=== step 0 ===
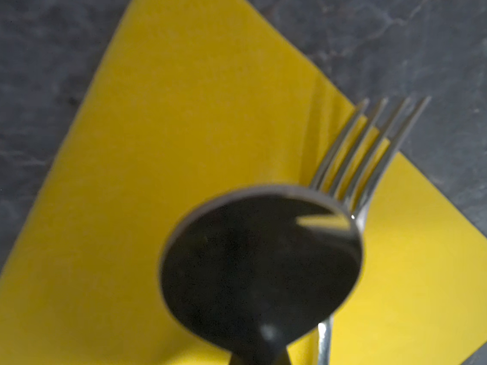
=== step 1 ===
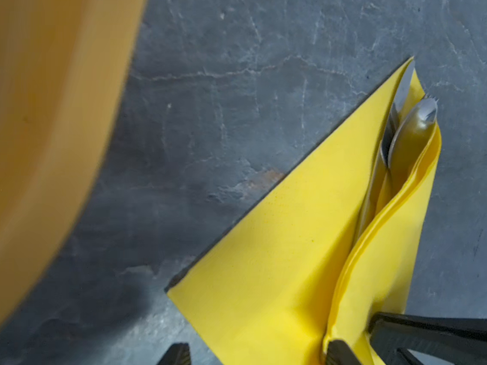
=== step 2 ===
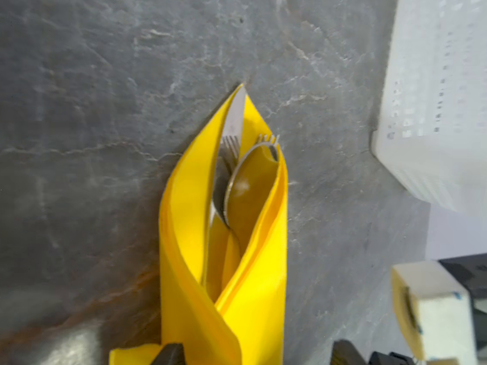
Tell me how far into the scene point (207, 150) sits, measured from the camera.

137 mm from the camera.

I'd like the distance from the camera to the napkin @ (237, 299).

Close to 139 mm.

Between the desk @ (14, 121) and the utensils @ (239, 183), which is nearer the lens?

The desk.

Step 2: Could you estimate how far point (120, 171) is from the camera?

It's about 110 mm away.

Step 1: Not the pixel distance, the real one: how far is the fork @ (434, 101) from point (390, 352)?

Roughly 145 mm.

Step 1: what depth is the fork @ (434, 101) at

178 mm.

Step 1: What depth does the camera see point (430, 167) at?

179 mm, roughly.

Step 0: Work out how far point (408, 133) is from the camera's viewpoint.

Point (408, 133) sits about 80 mm away.

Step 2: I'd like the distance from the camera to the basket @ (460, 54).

It's roughly 239 mm from the lens.

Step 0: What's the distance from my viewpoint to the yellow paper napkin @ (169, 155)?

65 mm or so.

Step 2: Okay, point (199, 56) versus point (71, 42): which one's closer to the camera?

It looks like point (71, 42) is nearer.

